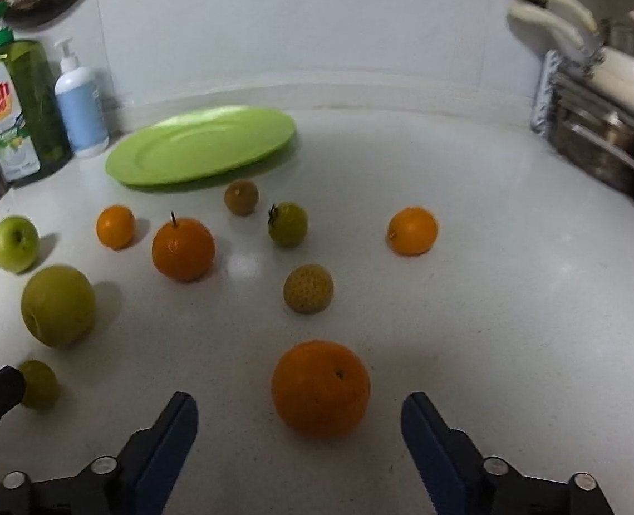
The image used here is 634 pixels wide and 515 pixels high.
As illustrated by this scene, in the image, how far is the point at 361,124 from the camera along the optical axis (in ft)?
1.442

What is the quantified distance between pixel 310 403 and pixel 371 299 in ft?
0.308

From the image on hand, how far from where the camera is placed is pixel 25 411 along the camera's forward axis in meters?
0.131

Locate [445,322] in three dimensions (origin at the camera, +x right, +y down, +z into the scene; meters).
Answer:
(0.076, 0.037, 0.190)

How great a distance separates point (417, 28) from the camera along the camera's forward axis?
43.0 centimetres

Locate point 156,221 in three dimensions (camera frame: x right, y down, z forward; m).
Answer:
(-0.133, -0.033, 0.266)

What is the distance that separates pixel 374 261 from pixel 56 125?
47.3cm

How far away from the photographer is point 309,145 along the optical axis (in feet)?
1.240

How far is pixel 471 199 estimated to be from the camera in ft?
0.990

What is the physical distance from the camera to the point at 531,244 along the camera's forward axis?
254 millimetres

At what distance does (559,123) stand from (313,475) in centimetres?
60.4

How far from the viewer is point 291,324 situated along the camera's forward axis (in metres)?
0.188

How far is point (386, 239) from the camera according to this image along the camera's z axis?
0.248 metres

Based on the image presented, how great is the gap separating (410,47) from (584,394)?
1.665ft

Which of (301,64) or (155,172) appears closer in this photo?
(155,172)

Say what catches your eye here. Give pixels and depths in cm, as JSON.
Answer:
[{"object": "small brown fruit", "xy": [240, 196], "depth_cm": 25.4}, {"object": "large orange", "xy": [321, 388], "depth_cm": 12.2}, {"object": "bumpy tan fruit", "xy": [307, 288], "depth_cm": 18.1}]

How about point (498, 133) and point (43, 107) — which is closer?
point (43, 107)

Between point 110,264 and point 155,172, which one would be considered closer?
point 110,264
